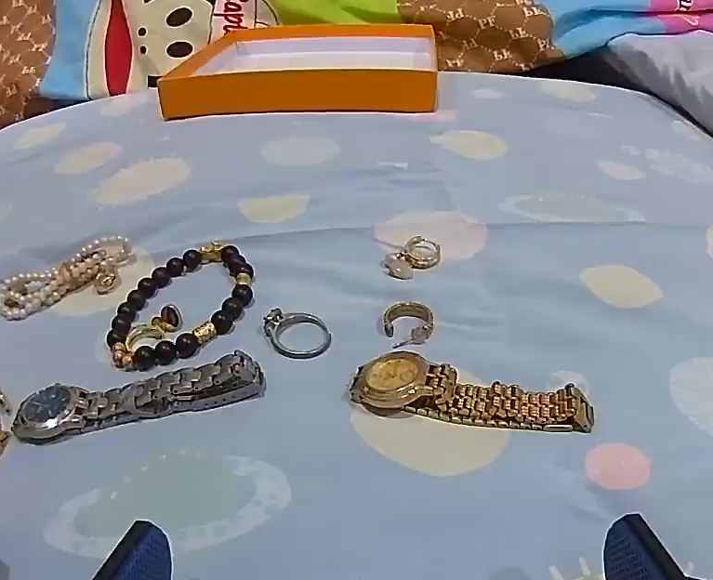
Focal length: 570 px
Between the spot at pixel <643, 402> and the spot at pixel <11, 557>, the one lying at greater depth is the spot at pixel <643, 402>.
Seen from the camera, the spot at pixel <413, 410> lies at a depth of 0.17 m.
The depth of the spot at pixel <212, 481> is 0.15 m.
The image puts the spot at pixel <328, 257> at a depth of 0.24 m.
